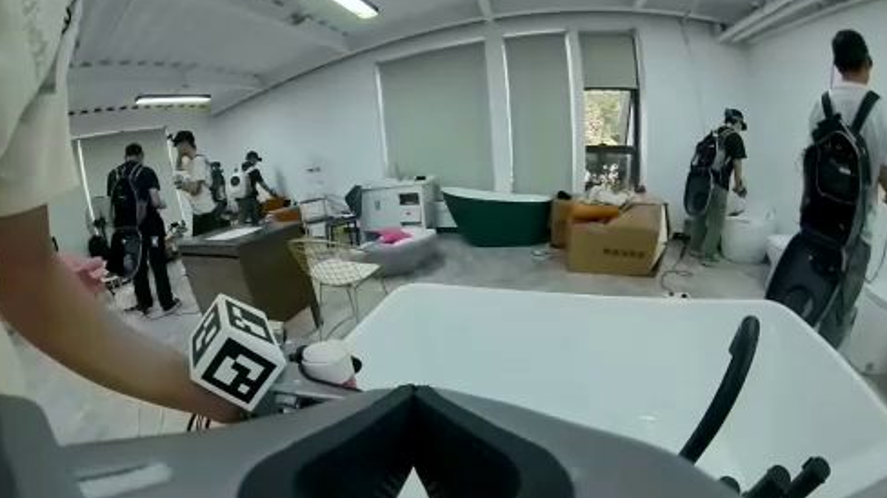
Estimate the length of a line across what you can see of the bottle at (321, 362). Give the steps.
Actual size ~ 5.8 cm
Edges: (300, 362), (353, 362)
Size in the image = 353 - 300 = 53 px
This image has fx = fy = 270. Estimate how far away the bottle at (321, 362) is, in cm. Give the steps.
Depth = focal length * actual size / size in the image = 270 * 5.8 / 53 = 29.5 cm
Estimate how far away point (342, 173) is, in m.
3.96
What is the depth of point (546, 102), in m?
2.83
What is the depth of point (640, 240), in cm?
180.9
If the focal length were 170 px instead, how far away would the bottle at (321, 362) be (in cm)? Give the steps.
Depth = focal length * actual size / size in the image = 170 * 5.8 / 53 = 18.6 cm
